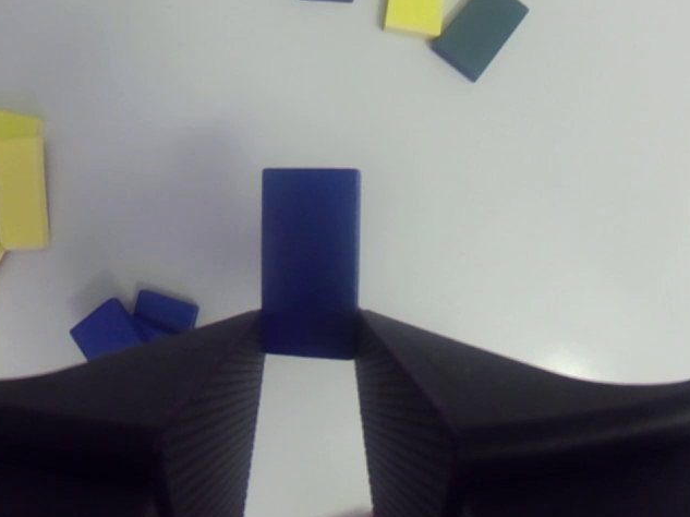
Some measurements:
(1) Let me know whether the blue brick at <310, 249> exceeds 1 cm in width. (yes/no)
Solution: yes
